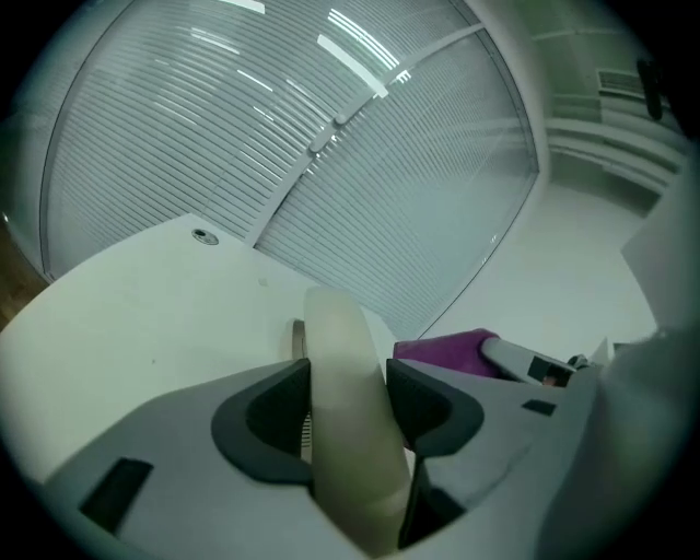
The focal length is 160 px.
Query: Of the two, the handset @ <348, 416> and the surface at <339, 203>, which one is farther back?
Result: The surface at <339, 203>, by depth.
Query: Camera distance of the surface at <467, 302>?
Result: It's about 89.2 cm away.
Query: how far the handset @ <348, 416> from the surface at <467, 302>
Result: 108.4 cm
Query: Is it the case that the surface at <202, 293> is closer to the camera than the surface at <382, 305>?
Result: yes
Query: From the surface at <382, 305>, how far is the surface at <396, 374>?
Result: My estimate is 71.7 cm.
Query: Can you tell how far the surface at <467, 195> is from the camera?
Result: Depth: 62.1 cm.
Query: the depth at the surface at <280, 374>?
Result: I'd say 6.8 cm.
